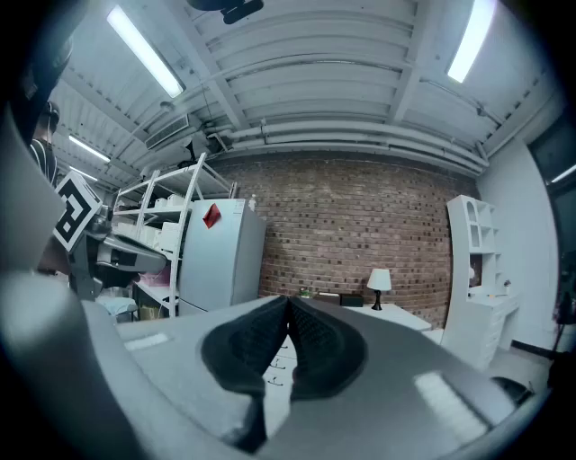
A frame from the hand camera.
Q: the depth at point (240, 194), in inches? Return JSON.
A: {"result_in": 69.6}
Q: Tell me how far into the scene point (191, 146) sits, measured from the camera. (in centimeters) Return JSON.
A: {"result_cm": 152.1}
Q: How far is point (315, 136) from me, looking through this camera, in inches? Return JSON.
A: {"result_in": 56.7}
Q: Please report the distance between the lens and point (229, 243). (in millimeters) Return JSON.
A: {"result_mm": 923}
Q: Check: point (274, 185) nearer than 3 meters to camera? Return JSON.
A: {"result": true}
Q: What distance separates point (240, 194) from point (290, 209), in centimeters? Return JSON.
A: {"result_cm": 73.7}
